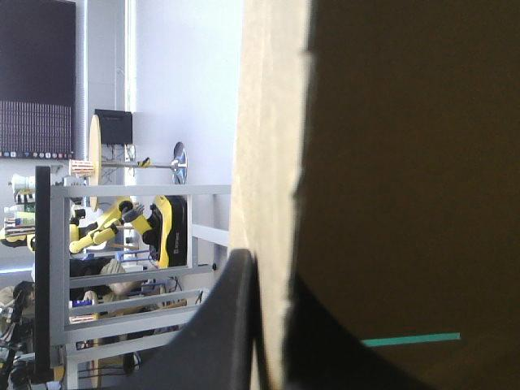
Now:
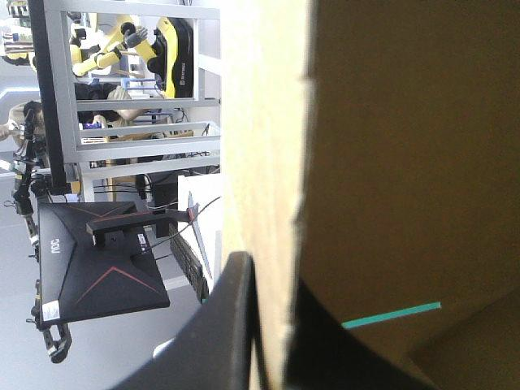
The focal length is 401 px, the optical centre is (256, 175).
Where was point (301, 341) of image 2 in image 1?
on the gripper
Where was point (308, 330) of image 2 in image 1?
on the gripper
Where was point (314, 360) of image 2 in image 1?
on the gripper
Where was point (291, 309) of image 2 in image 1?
on the gripper
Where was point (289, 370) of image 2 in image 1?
on the gripper
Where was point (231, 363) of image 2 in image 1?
on the gripper
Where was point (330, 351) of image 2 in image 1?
on the gripper
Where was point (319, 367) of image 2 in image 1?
on the gripper
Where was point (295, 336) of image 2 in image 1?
on the gripper
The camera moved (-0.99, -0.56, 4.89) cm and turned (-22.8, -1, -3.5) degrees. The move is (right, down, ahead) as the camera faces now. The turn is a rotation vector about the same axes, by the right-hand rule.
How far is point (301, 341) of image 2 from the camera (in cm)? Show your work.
In image 1: it moves with the camera, so can't triangulate
Depth by eye ≈ 7.2 cm
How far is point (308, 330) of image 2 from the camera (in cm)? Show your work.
In image 1: it moves with the camera, so can't triangulate
Depth by eye ≈ 7.6 cm
